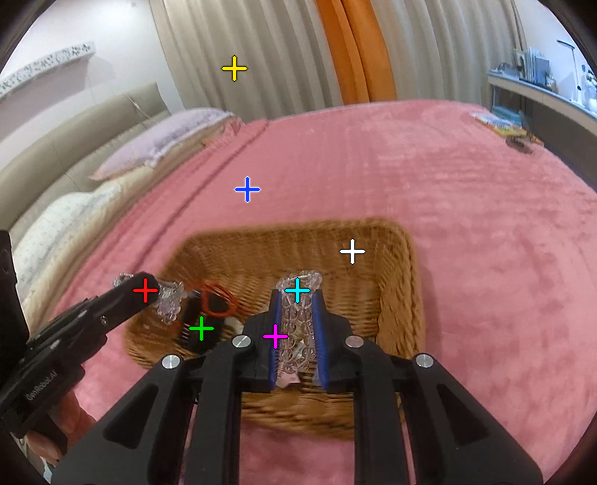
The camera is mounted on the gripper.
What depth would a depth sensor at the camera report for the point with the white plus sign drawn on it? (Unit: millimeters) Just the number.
229
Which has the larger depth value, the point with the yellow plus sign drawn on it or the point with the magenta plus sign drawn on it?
point with the yellow plus sign drawn on it
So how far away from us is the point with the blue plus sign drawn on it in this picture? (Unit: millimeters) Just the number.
500
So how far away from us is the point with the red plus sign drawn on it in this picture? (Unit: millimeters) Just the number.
103
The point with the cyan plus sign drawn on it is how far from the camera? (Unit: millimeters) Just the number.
131
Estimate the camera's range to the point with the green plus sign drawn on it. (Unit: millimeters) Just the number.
189
